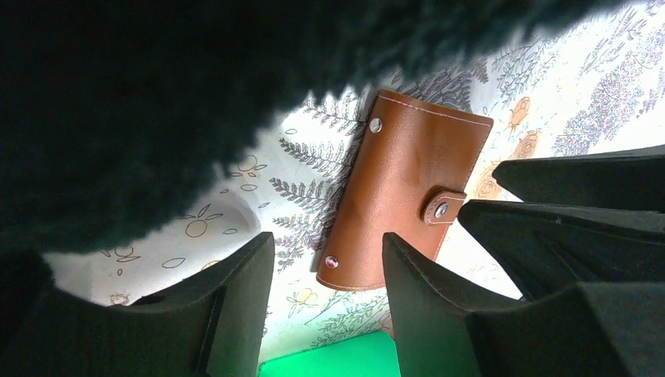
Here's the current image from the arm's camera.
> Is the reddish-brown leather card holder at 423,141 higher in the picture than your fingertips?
yep
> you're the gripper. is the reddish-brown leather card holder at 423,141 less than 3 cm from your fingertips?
nope
